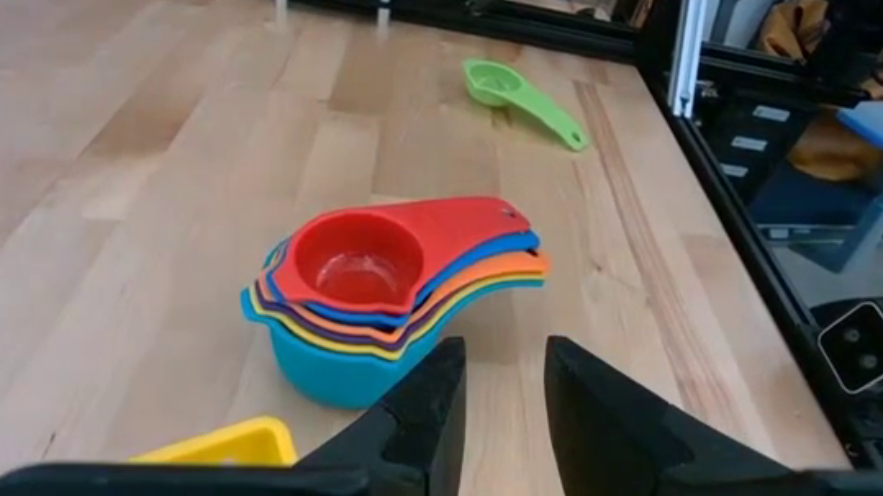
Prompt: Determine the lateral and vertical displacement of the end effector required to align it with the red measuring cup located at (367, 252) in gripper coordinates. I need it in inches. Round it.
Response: 2 in to the left / 1 in down

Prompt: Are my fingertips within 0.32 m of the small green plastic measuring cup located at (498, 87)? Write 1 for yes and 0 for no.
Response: 0

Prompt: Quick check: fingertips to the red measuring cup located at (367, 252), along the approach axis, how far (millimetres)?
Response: about 148 mm

